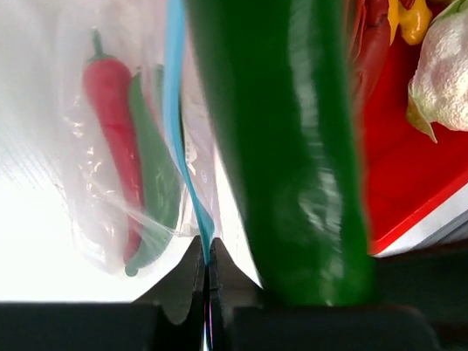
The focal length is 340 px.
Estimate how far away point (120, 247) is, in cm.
28.9
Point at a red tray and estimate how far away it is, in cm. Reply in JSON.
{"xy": [416, 173], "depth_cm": 30.9}
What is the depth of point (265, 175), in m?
0.076
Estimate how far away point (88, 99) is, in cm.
24.8
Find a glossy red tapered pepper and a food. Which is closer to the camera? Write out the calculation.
Glossy red tapered pepper: at (106, 79), depth ≈ 24.3 cm
Food: at (450, 86), depth ≈ 27.6 cm
Compare the depths: 24.3 < 27.6
Closer: glossy red tapered pepper
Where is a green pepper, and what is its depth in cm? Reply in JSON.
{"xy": [270, 51], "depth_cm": 6.4}
